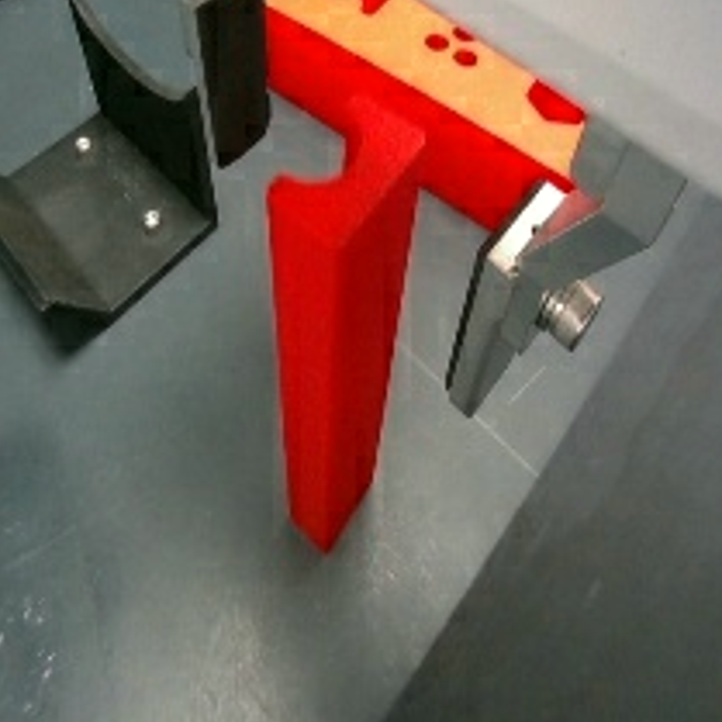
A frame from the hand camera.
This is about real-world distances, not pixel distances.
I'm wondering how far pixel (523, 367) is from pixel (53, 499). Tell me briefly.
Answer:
approx 24.0cm
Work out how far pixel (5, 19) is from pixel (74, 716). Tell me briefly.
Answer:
roughly 41.3cm
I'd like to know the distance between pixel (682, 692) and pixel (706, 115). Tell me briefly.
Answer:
roughly 13.9cm
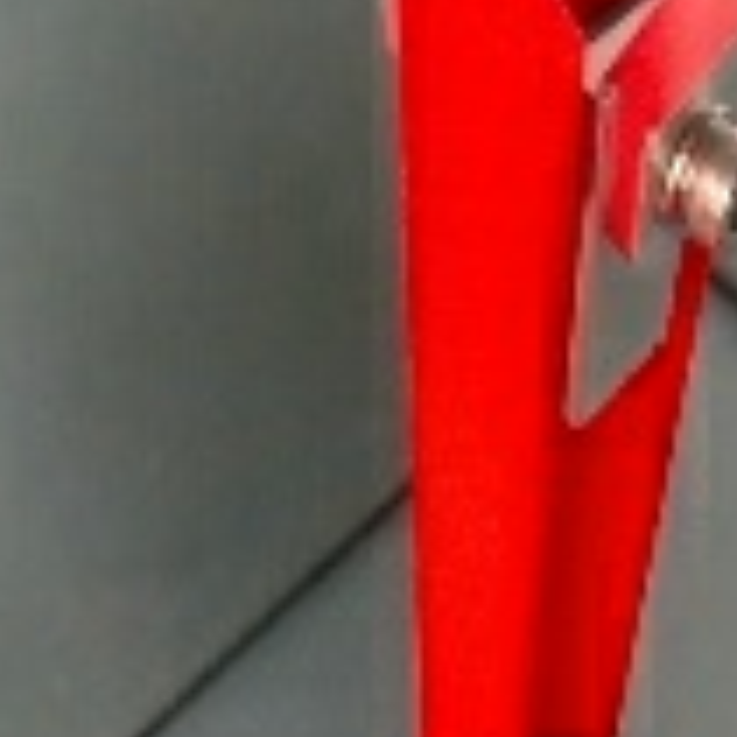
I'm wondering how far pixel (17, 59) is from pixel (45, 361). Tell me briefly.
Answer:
approx 6.4cm
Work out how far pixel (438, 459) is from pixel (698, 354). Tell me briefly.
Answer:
roughly 25.1cm
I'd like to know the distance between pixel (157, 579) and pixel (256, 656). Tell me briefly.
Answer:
roughly 3.8cm
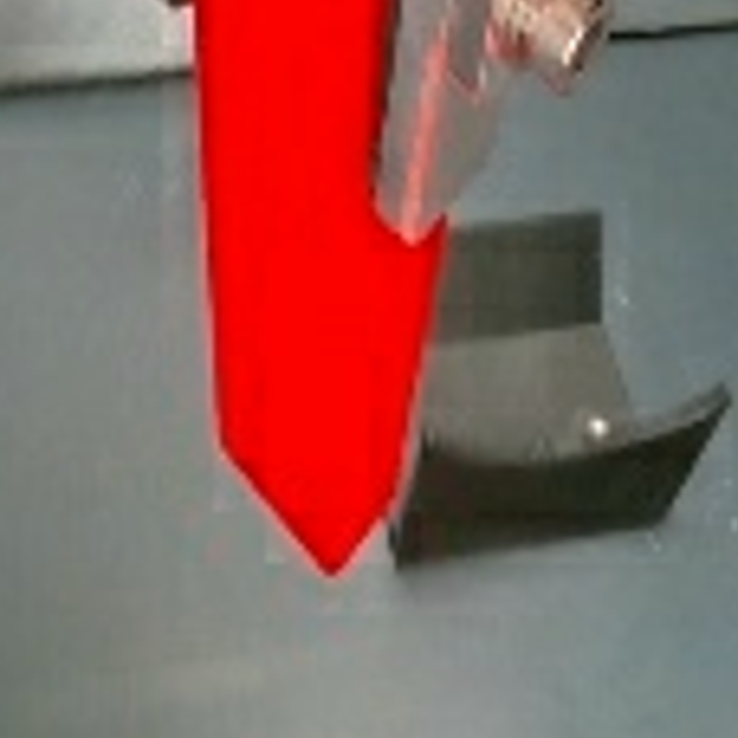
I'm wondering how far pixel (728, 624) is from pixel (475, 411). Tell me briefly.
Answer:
approx 12.0cm
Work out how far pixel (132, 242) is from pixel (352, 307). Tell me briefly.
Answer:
roughly 32.6cm
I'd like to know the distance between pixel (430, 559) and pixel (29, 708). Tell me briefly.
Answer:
roughly 16.6cm
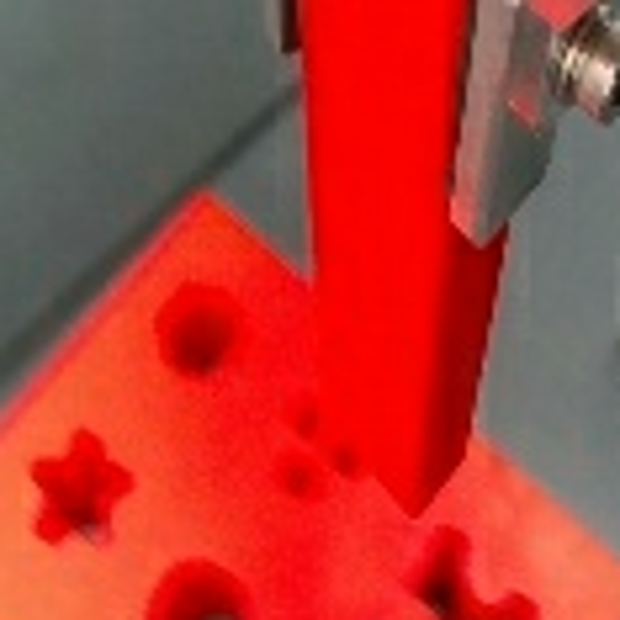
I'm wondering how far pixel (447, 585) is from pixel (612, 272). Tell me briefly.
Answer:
approx 16.5cm
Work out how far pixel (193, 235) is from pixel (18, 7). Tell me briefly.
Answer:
roughly 12.3cm
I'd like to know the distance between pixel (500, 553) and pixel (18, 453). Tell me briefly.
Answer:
roughly 19.5cm
